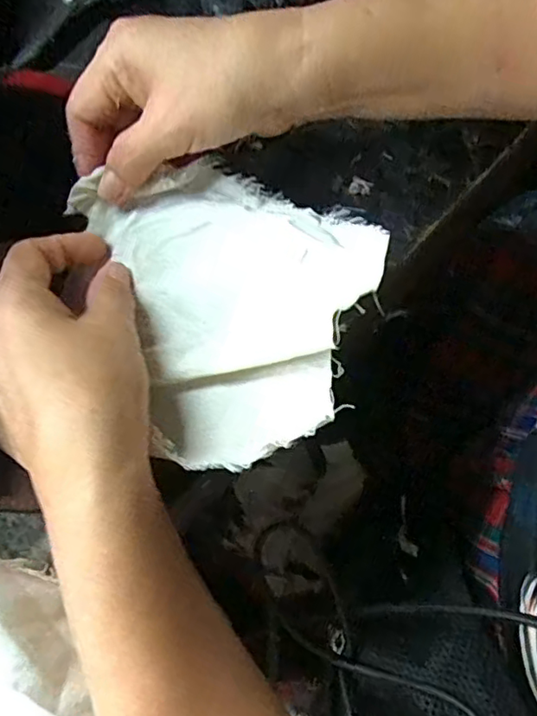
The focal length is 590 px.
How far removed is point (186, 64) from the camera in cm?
25.4

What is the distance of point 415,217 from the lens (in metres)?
0.320

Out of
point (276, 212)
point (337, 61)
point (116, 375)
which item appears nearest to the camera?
point (116, 375)

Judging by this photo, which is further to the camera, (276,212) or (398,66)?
(276,212)

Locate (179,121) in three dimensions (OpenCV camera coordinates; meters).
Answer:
(-0.039, -0.103, 0.261)

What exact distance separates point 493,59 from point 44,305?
0.722ft

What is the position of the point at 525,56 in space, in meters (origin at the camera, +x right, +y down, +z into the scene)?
(0.113, -0.133, 0.260)

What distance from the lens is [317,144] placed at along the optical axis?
0.337 m

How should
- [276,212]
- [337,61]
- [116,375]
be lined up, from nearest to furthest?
[116,375] → [337,61] → [276,212]

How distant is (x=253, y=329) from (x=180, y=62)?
0.117 metres

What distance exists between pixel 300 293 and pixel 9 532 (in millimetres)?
176

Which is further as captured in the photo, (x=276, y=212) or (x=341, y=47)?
(x=276, y=212)

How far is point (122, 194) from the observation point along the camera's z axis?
11.56 inches

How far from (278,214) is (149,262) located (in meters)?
0.069

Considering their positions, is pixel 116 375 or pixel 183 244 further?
pixel 183 244

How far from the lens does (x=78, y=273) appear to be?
298mm

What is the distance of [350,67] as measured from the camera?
257 millimetres

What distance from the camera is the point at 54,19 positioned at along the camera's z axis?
0.376 metres

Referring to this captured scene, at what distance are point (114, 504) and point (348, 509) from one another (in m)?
0.292

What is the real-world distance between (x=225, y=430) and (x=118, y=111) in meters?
0.160

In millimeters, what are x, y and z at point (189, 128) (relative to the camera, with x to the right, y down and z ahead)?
(-34, -101, 263)

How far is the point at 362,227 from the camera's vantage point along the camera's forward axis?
0.281 m

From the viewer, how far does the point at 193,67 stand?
0.252 m
